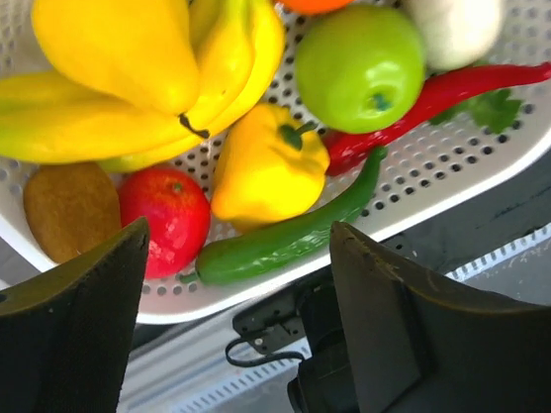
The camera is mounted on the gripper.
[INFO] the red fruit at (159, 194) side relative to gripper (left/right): left
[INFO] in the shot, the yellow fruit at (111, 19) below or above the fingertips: above
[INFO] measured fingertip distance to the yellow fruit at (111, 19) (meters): 0.11
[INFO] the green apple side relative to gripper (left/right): right
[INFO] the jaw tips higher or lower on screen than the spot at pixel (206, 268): higher
